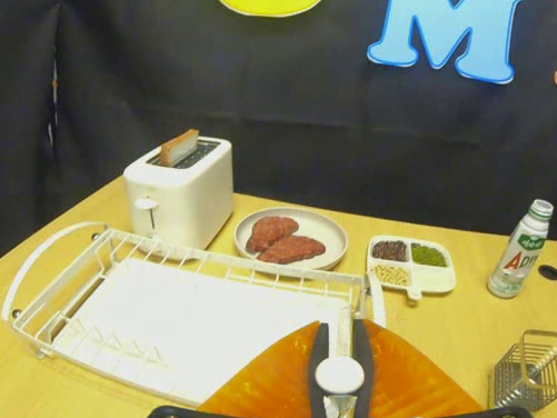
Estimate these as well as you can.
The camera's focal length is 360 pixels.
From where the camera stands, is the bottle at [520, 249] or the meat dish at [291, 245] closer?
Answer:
bottle
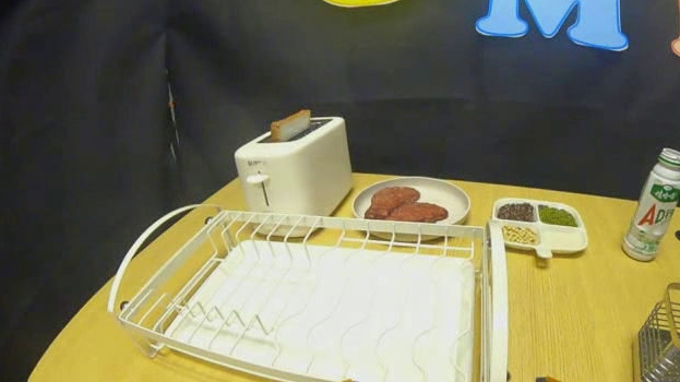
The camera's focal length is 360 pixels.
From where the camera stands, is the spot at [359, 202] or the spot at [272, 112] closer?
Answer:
spot at [359, 202]
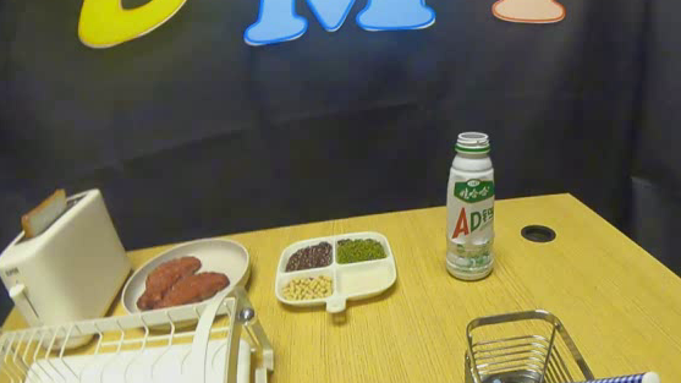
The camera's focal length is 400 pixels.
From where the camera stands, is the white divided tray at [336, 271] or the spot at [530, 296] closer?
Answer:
spot at [530, 296]
